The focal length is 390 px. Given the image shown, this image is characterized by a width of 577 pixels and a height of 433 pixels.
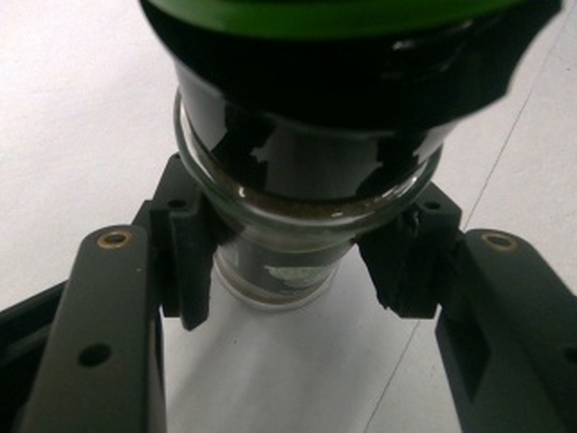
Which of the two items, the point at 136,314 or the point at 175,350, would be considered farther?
the point at 175,350

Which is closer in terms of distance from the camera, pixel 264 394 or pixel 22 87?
pixel 264 394

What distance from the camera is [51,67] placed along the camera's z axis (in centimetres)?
15.4

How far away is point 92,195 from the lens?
13.4cm

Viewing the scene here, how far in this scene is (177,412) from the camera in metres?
0.111

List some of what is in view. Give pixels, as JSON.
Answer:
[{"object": "green lid", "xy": [329, 13]}, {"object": "small glass jar", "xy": [300, 195]}]

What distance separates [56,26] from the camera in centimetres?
16.2

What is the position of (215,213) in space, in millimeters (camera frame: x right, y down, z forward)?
(-13, 0, 71)

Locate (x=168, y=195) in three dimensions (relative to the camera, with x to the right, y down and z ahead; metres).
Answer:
(-0.022, -0.004, 0.069)

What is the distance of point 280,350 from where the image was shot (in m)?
0.121

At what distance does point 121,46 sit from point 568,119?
0.189 m

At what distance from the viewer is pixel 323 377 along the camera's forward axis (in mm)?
120

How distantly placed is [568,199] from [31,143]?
20.2 cm

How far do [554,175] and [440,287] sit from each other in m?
0.121

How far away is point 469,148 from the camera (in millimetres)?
158

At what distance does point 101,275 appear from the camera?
0.164 ft

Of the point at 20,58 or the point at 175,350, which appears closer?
the point at 175,350

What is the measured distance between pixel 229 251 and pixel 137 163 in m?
0.078
